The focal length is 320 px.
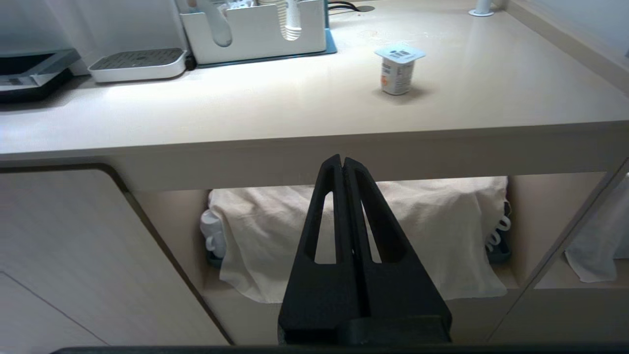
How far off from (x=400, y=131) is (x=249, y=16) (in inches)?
15.15

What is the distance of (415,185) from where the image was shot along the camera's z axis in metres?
0.774

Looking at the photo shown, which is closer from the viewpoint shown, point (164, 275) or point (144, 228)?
point (144, 228)

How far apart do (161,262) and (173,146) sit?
0.329 metres

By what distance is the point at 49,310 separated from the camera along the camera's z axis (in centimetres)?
86.9

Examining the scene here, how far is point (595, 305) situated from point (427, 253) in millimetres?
494

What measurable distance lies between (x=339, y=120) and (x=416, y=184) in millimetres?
372

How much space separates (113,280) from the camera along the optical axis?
29.19 inches

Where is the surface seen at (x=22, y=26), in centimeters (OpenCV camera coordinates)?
(-56.0, -29.7, 61.3)

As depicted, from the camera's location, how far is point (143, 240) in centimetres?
63.1

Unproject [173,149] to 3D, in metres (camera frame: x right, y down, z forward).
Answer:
(-0.213, -0.048, 0.481)

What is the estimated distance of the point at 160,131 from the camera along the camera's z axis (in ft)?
1.649

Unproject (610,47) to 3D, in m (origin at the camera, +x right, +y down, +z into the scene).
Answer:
(0.499, -0.227, 0.542)

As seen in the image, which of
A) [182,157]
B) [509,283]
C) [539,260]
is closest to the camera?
[182,157]

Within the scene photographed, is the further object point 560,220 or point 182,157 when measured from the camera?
point 560,220

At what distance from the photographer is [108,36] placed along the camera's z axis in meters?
0.672

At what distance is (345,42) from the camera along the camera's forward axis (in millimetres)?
717

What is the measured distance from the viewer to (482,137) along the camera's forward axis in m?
0.457

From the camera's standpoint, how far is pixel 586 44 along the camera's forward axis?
0.555 meters

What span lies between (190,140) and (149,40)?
1.186 ft

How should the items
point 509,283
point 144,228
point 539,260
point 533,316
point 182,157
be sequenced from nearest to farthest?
point 182,157
point 144,228
point 539,260
point 509,283
point 533,316

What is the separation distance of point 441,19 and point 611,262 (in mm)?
723
